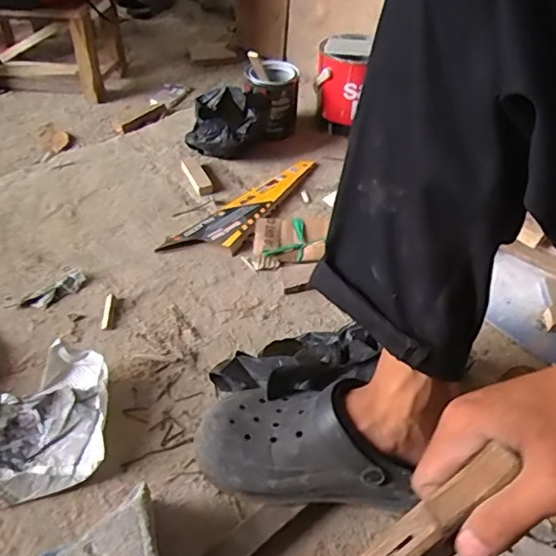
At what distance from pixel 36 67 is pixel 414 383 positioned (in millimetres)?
1258

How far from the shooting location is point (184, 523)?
0.541 meters

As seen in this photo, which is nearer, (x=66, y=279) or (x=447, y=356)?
(x=447, y=356)

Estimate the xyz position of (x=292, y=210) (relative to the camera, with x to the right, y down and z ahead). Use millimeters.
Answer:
(25, -118, 917)

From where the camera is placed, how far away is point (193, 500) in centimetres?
55.3

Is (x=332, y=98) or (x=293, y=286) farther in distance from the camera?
(x=332, y=98)

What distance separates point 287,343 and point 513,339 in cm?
32.3

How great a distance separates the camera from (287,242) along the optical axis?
2.673 feet

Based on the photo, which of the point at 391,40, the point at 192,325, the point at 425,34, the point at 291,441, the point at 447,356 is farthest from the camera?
the point at 192,325

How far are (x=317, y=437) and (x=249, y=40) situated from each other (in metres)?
1.227

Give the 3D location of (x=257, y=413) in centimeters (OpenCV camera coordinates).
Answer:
(-2.1, 14.0, 54.3)

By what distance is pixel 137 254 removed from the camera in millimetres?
831

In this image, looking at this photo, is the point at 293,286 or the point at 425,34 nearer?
the point at 425,34

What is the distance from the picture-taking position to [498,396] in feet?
0.915

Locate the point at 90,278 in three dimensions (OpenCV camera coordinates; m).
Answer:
(-0.279, 0.001, 0.786)

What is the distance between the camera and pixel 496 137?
363 millimetres

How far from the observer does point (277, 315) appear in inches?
29.18

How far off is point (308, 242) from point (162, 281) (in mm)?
227

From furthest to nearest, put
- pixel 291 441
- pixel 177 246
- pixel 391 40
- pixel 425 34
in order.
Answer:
pixel 177 246
pixel 291 441
pixel 391 40
pixel 425 34

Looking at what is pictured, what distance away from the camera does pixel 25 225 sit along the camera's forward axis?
34.18 inches

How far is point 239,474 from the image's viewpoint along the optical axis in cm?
50.9

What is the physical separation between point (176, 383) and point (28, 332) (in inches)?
8.66

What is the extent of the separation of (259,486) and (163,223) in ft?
1.670
